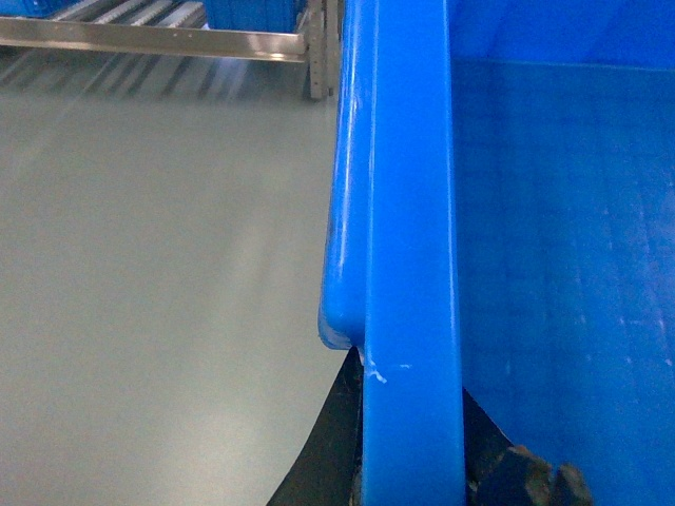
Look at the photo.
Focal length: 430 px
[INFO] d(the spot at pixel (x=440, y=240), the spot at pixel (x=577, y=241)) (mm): 203
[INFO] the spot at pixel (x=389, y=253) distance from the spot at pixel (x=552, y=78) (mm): 264
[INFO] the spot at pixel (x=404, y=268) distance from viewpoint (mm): 67
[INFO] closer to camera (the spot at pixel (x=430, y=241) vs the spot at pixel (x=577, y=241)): spot at pixel (x=430, y=241)
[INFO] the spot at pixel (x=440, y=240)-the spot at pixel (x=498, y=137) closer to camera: spot at pixel (x=440, y=240)
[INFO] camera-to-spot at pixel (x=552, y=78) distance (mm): 269
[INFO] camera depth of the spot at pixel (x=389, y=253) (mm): 67
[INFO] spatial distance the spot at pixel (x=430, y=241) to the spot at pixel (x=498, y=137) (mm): 215
